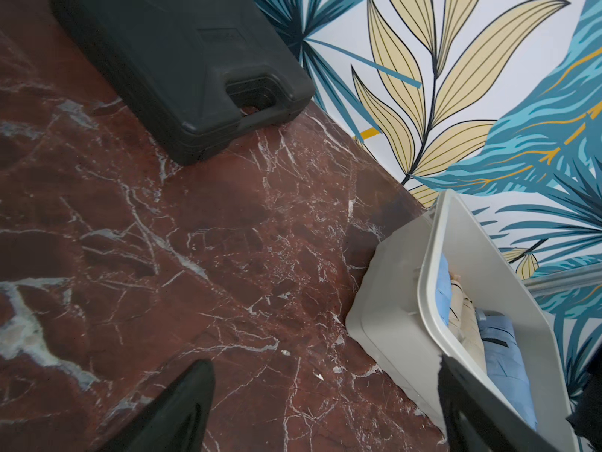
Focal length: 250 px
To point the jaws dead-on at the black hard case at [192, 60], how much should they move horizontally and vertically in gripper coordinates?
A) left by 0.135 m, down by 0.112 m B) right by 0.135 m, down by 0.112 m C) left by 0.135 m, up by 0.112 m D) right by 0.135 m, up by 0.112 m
C) left by 0.135 m, up by 0.112 m
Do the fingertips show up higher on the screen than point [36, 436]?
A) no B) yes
B) yes
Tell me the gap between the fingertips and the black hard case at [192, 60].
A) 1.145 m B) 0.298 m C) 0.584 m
B) 0.298 m
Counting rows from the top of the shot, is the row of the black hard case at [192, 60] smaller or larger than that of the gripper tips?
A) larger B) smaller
B) smaller
